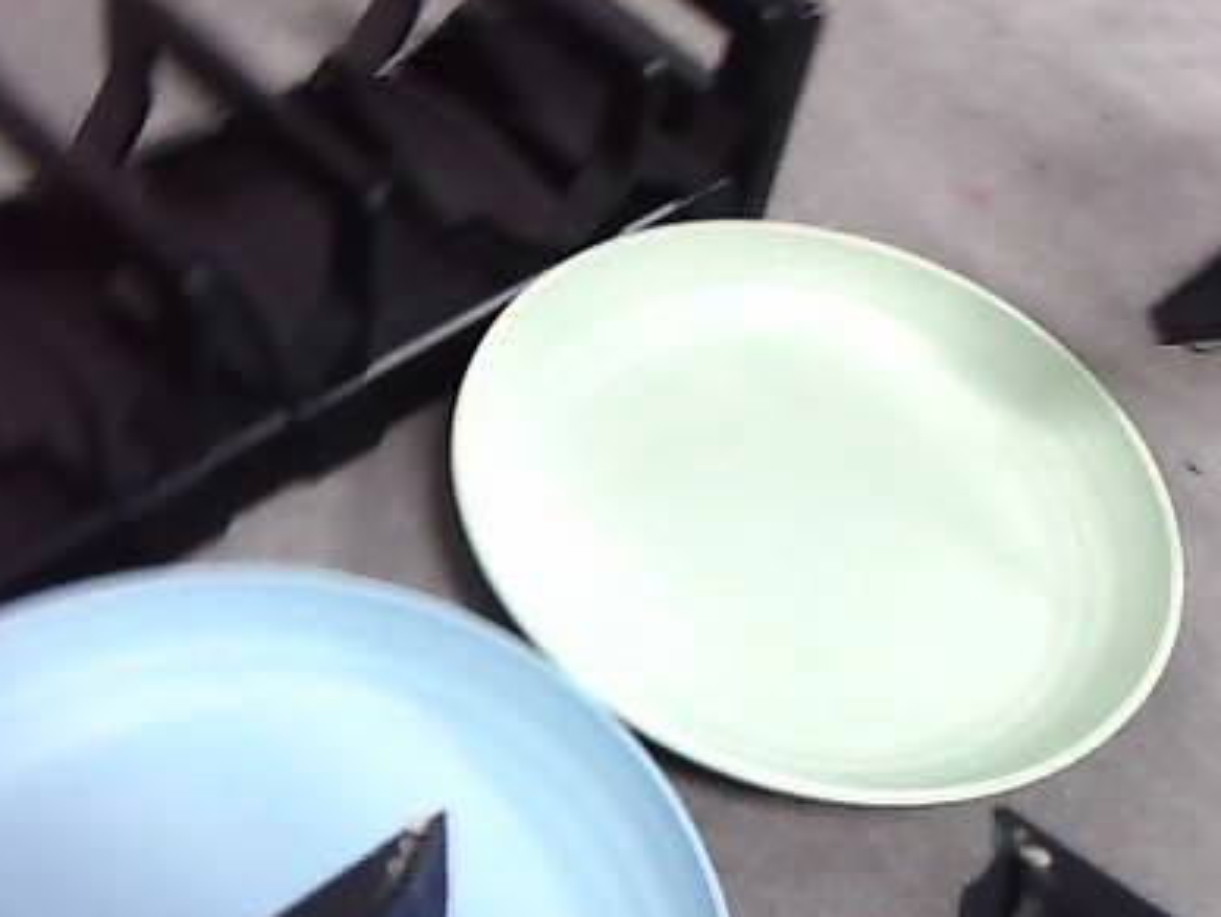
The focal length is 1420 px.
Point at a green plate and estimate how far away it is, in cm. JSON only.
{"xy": [795, 491], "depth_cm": 40.5}
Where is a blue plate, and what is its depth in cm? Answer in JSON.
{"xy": [42, 814], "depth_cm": 30.8}
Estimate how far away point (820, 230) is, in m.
0.440
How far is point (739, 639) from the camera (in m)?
0.370
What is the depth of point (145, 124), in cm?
42.7
